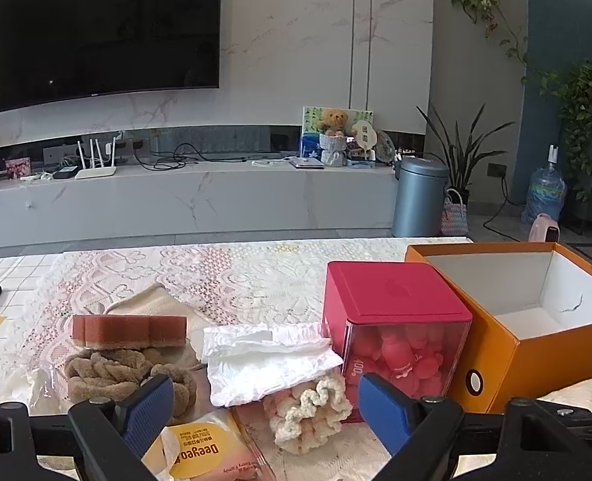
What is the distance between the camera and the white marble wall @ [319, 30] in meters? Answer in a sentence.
From the look of it, the white marble wall @ [319, 30] is 1.87 metres from the camera.
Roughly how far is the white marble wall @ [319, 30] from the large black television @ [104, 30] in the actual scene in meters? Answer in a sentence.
Going straight from the white marble wall @ [319, 30] to the large black television @ [104, 30] covers 1.04 metres.
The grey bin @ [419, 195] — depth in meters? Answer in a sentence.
From the viewpoint of this photo, the grey bin @ [419, 195] is 1.83 metres away.
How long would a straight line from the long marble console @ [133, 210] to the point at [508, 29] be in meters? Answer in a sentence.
Going straight from the long marble console @ [133, 210] to the point at [508, 29] covers 2.43 metres.
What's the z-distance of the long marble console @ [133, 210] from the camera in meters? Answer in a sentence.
Relative to the camera, the long marble console @ [133, 210] sits at a depth of 1.75 metres.
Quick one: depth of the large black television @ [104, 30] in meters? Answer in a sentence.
The photo places the large black television @ [104, 30] at a depth of 1.55 metres.
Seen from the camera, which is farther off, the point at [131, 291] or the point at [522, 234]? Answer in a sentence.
Between the point at [131, 291] and the point at [522, 234], the one lying at greater depth is the point at [522, 234].
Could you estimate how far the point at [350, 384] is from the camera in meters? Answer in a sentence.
The distance between the lens and the point at [350, 384] is 0.34 metres.
